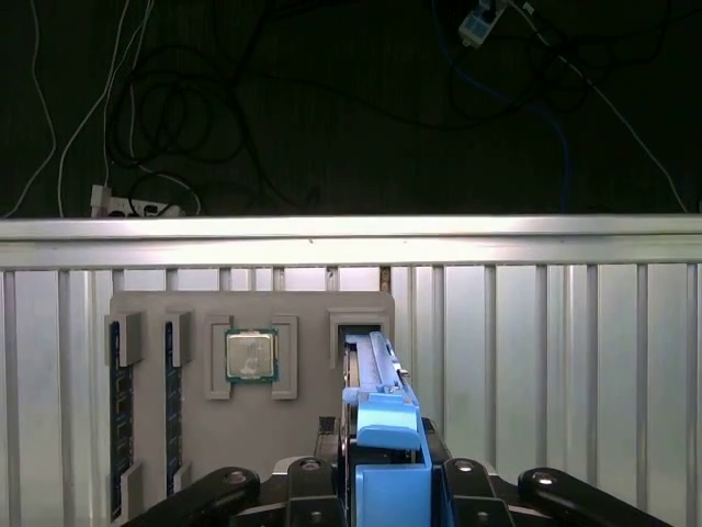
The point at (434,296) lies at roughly 0.329m from the camera.
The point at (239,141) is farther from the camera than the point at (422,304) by 0.818m.
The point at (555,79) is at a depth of 1.169m.
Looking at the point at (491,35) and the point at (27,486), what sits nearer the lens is the point at (27,486).
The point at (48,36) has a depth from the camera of 1.144m.
